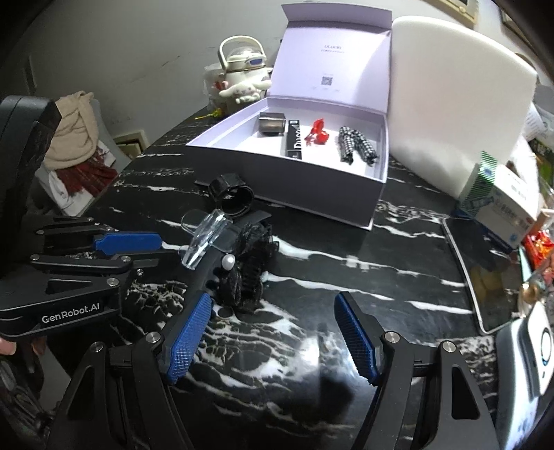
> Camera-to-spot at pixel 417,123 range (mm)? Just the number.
227
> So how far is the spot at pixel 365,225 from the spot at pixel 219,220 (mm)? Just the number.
142
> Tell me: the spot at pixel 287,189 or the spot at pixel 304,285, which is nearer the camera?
spot at pixel 304,285
